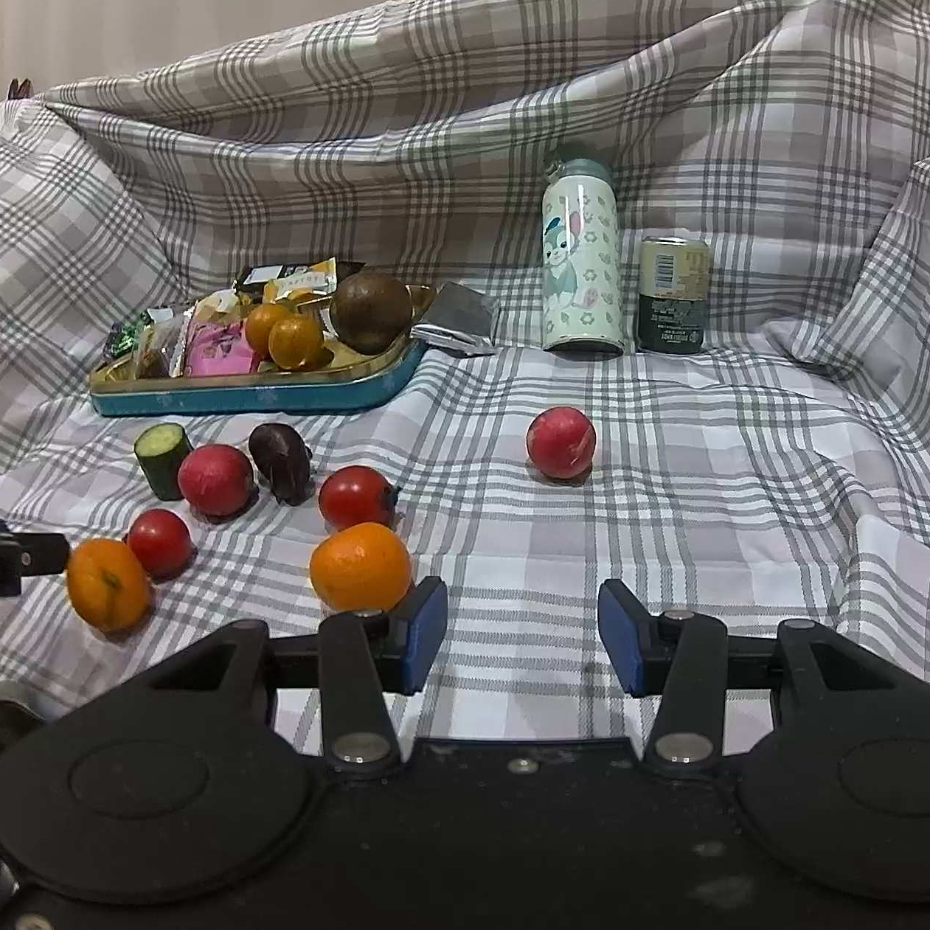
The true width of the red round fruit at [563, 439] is 3.5 centimetres.
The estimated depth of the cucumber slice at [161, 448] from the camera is 26.3 centimetres.
